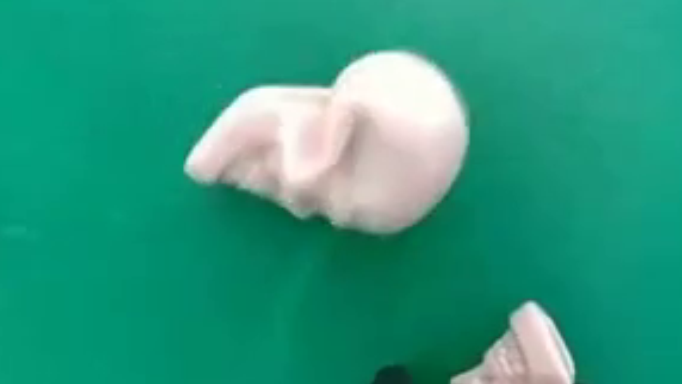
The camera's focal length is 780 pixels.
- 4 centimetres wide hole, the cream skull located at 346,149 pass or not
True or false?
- true
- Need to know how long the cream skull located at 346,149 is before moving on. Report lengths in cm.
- It measures roughly 3.2 centimetres.
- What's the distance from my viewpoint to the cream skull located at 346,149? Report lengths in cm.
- 10.3 centimetres or so.
